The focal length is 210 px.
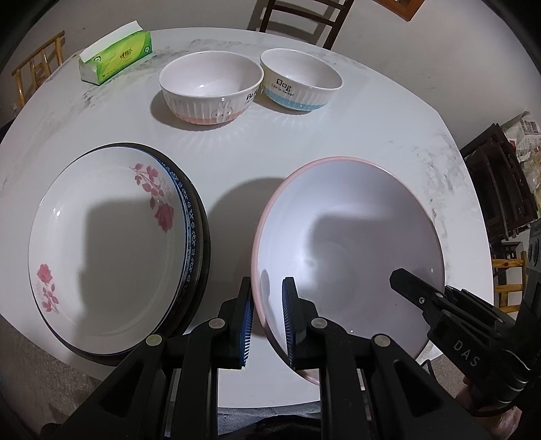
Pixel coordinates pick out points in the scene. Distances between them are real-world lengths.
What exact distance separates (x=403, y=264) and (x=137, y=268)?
227 millimetres

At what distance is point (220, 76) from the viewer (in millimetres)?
212

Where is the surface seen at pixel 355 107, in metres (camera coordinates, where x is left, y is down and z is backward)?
(-0.152, -0.218, -0.302)

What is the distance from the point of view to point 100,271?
0.135 metres

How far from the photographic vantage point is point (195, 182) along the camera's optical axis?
7.51 inches

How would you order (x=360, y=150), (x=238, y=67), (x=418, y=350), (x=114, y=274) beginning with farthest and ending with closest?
(x=360, y=150) → (x=238, y=67) → (x=114, y=274) → (x=418, y=350)

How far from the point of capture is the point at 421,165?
0.990ft

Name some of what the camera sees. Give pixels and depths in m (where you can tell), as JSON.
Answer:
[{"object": "rabbit bowl", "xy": [210, 91], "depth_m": 0.220}, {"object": "marble table", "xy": [236, 152], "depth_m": 0.212}, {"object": "green tissue pack", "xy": [114, 57]}, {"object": "rose-patterned plate", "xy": [101, 237], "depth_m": 0.142}, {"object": "blue-banded bowl", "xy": [300, 84], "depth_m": 0.189}]

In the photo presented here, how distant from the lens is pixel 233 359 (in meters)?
0.065

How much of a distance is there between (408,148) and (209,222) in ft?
1.223

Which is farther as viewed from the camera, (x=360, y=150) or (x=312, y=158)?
(x=360, y=150)

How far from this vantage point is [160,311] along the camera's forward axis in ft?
0.421

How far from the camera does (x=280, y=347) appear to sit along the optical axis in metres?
0.090

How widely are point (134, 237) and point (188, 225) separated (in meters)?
0.058

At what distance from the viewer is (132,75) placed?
22.3 cm

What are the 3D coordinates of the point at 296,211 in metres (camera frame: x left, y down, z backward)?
(-0.020, -0.014, -0.155)

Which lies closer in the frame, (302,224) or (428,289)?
(428,289)

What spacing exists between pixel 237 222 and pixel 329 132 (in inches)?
7.23
